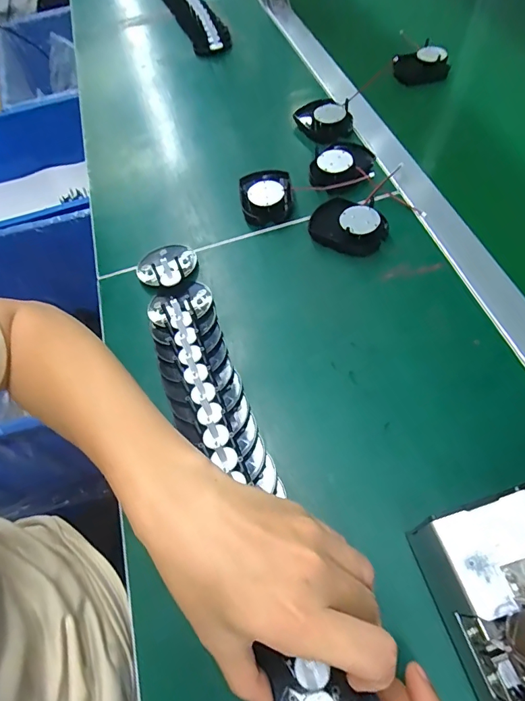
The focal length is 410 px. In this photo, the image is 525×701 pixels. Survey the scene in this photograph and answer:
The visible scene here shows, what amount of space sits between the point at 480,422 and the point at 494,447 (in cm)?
2.2

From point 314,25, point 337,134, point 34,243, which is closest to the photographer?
point 337,134

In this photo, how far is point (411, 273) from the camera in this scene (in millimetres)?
407

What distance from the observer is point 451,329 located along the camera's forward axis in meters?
0.370

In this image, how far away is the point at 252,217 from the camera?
1.496 feet

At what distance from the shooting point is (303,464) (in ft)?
1.073

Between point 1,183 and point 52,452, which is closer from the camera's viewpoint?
point 52,452

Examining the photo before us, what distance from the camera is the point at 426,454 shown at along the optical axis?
31.9 cm

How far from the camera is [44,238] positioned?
0.780 m

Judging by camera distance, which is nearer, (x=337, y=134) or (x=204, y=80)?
(x=337, y=134)

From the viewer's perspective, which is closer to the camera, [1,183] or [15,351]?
[15,351]

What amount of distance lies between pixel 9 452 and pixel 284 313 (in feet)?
1.548

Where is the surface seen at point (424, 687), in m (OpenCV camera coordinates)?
(0.083, 0.172, 0.212)

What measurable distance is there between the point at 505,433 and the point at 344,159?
0.329 m

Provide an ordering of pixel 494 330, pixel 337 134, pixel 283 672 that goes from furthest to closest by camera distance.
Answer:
pixel 337 134
pixel 494 330
pixel 283 672

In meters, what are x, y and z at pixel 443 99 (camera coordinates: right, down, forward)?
(0.463, -0.640, 1.057)

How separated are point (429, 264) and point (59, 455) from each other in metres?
0.598

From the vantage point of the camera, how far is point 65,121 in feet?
3.295

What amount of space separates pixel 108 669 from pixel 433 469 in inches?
12.01

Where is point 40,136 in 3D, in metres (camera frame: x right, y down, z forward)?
(-0.547, -0.527, 1.017)

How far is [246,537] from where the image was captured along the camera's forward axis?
8.29 inches

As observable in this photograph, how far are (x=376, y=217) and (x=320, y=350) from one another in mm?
148

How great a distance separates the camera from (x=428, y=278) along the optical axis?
0.401 meters
